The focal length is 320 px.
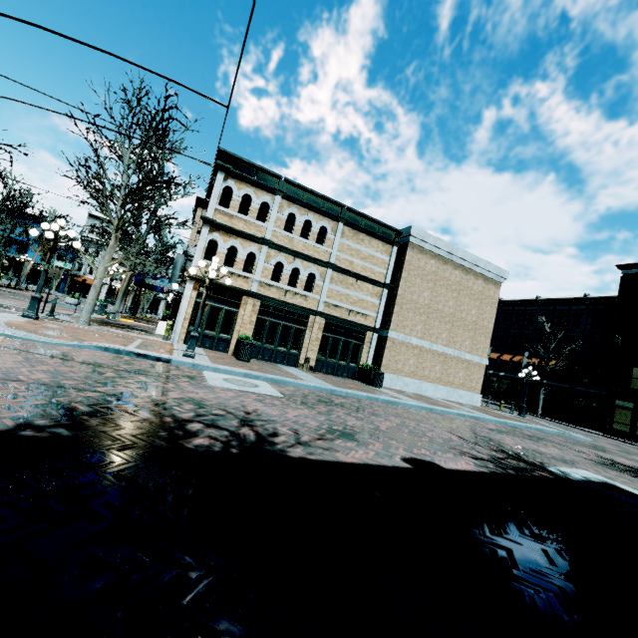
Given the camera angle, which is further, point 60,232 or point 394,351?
point 394,351

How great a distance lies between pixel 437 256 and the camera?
2177 cm

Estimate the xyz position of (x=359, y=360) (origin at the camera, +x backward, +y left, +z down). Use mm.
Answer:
(-19516, -2470, 2531)

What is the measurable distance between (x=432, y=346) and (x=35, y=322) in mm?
20451

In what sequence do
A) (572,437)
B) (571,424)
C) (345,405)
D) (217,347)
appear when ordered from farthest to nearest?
(571,424), (572,437), (217,347), (345,405)

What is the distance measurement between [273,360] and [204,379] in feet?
28.8

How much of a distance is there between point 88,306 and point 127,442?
12.3 m

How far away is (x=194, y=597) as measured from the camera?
184cm

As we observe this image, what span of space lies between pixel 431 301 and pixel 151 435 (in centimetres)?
2029

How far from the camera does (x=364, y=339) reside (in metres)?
19.6

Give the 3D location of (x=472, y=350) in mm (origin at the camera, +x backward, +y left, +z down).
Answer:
(-23281, -11168, 2292)

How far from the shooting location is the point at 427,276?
70.4ft

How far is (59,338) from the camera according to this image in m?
9.32

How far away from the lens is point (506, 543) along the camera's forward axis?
343cm

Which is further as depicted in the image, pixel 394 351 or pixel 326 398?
pixel 394 351

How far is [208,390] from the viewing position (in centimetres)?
738

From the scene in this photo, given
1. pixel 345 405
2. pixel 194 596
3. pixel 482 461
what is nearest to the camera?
pixel 194 596

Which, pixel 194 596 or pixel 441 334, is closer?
pixel 194 596

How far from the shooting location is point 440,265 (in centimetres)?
2189

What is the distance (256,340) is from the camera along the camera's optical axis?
56.1 ft

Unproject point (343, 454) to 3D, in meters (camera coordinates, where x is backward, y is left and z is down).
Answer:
(-5.12, -0.39, 2.17)

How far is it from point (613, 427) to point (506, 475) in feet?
98.9

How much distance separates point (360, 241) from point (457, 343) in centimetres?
1031
